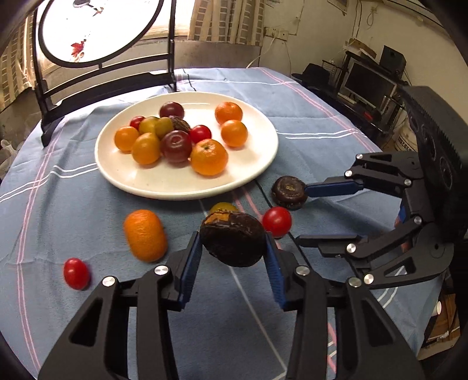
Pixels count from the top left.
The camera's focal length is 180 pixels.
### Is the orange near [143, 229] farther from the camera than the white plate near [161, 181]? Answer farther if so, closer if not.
closer

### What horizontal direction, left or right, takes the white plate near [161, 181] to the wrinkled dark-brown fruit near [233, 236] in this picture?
right

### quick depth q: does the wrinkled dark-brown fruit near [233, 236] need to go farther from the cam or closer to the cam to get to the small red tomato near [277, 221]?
farther

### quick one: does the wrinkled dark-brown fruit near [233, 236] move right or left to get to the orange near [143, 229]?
left

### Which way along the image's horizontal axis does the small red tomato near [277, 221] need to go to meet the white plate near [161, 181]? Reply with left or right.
left

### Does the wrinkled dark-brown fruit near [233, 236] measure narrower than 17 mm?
no

